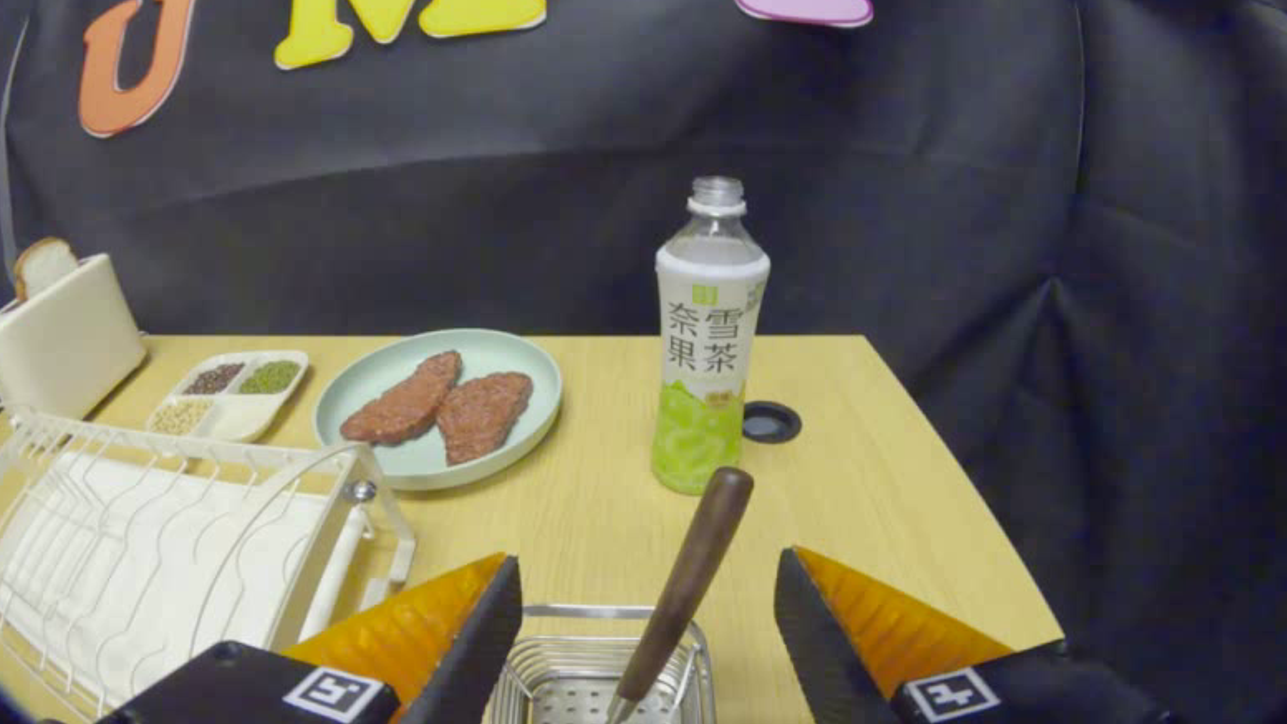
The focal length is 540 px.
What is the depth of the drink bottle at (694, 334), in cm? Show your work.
Actual span ≈ 4.6 cm
Opposite edges: (662, 334), (753, 336)
Span in the image = √((753 − 662)² + (336 − 334)²) = 91 px
Distance = focal length × actual span / span in the image = 540 × 4.6 / 91 = 27.3 cm
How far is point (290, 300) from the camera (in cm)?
57.9
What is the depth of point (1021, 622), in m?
0.208
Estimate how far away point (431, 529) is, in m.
0.290
